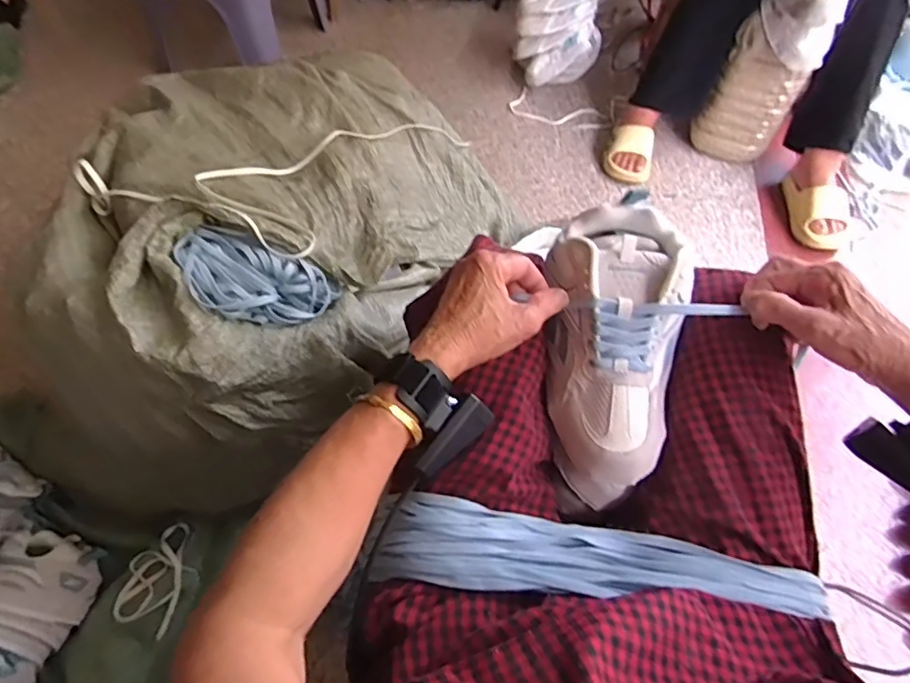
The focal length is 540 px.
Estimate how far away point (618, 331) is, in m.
0.43
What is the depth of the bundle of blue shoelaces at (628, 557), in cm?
40.8
